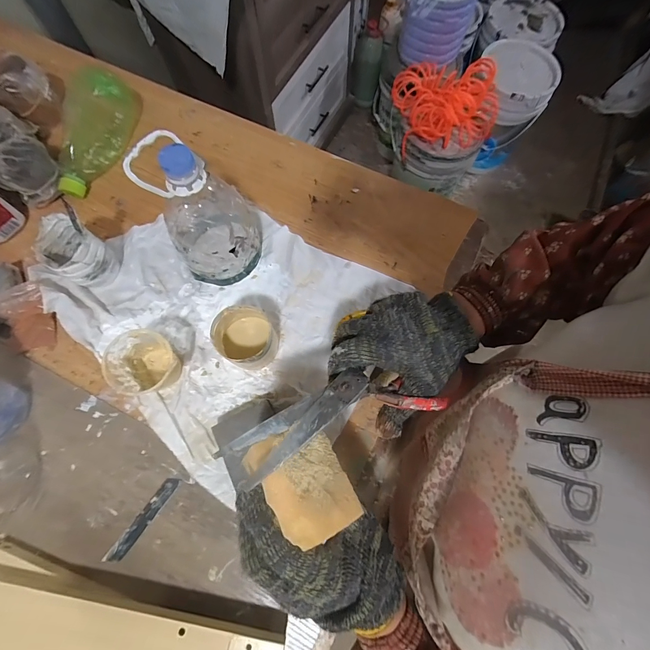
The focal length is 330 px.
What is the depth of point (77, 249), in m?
0.374
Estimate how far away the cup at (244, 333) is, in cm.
38.3
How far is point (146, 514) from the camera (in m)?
0.350
